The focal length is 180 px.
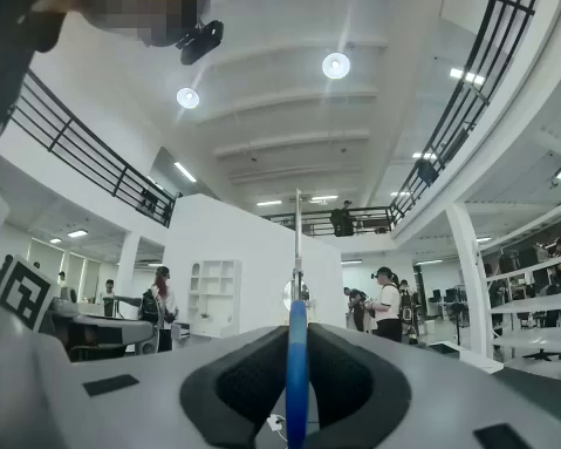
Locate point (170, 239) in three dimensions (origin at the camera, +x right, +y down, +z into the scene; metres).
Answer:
(-2.640, 0.334, 3.938)

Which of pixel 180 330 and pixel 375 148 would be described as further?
pixel 375 148

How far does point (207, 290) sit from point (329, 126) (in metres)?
5.740

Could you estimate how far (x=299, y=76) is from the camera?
392.6 cm

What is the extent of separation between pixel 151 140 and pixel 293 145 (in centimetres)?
433.9

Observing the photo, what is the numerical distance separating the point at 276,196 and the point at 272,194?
250mm

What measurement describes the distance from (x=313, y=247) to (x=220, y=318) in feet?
7.038

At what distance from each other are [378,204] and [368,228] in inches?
144.02

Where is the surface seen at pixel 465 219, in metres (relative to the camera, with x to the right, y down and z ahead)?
(2.688, -0.117, 1.793)

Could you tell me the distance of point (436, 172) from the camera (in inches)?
107.37

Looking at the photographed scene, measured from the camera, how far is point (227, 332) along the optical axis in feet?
8.183

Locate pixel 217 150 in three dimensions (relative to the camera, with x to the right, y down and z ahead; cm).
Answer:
(-235.3, -271.9, 622.8)

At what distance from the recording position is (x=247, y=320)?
2.896m

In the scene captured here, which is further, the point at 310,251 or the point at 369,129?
the point at 369,129

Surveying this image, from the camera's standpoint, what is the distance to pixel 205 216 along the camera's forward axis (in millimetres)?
3961

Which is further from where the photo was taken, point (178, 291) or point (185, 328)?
point (178, 291)

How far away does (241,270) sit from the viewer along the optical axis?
129.25 inches

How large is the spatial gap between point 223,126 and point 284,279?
516.9 cm

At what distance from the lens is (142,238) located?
3415 millimetres

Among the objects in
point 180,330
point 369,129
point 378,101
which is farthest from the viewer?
point 369,129

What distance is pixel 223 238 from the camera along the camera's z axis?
3633 millimetres

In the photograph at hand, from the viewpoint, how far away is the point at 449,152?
211.4cm

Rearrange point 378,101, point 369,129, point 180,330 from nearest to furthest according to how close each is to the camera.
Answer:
point 180,330 → point 378,101 → point 369,129
